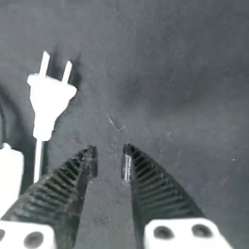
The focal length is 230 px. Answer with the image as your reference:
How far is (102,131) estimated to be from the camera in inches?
5.89

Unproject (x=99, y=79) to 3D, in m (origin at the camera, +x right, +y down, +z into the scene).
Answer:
(-0.015, -0.026, 0.136)

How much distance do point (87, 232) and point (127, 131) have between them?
93 mm

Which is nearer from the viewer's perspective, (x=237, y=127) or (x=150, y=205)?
(x=150, y=205)

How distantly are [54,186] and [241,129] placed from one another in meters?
0.11

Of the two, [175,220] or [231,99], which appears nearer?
[175,220]

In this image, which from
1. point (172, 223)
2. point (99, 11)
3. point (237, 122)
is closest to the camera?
point (172, 223)

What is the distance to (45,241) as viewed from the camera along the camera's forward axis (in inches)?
2.83

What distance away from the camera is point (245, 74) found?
133 millimetres

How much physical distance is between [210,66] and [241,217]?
0.11 m

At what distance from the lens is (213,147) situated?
0.15m

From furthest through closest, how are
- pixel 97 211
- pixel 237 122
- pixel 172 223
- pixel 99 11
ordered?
pixel 97 211 → pixel 237 122 → pixel 99 11 → pixel 172 223

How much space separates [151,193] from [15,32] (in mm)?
109

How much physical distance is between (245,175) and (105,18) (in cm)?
13.2

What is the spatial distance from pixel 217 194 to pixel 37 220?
0.13 metres

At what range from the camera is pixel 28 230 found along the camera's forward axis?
0.244 feet

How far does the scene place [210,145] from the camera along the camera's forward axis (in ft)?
0.50

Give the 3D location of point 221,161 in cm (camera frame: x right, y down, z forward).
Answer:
(6.3, 2.4, 15.7)

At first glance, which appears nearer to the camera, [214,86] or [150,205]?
[150,205]

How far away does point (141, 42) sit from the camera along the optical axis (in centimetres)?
12.7

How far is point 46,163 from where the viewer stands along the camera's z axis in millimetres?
160

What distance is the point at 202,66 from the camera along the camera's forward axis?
5.20 inches

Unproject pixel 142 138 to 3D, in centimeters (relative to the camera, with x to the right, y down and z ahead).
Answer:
(1.2, 0.9, 15.1)
